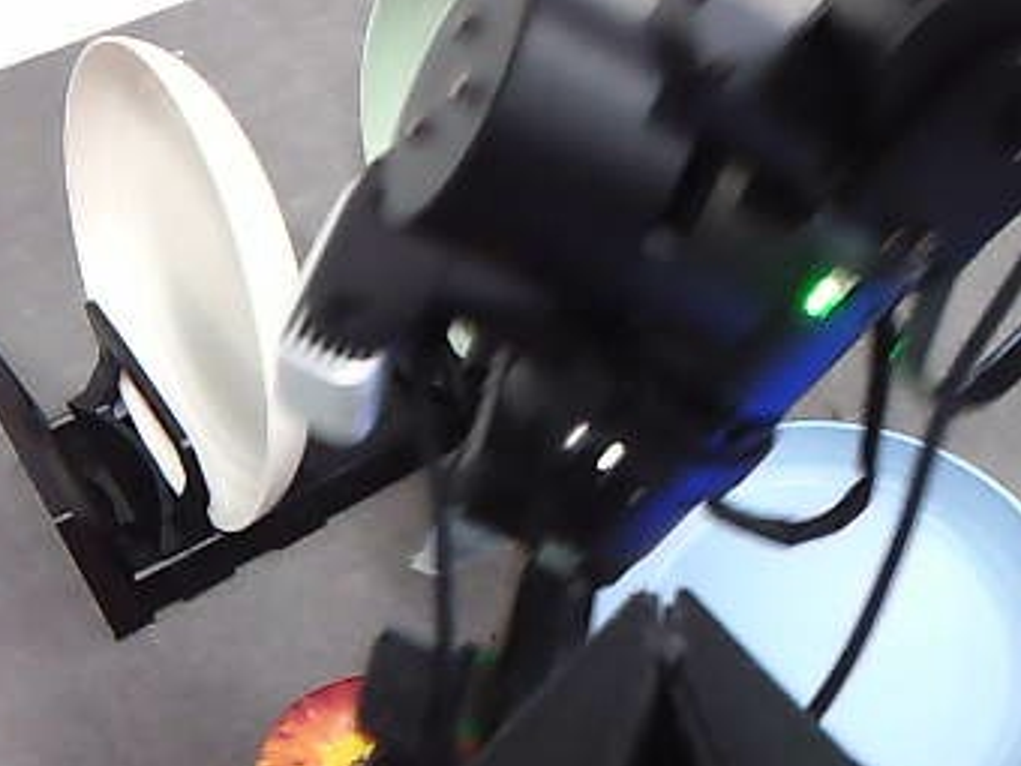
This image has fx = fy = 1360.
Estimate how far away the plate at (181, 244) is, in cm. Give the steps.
True size ≈ 19.2 cm
Edge pixels: (91, 42), (287, 484)
Size in pixels = √((287 - 91)² + (484 - 42)²) = 484 px
Depth = focal length · true size / size in pixels = 1360 · 19.2 / 484 = 54.0 cm
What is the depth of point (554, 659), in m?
0.357
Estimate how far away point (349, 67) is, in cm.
82.1
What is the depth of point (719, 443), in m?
0.320
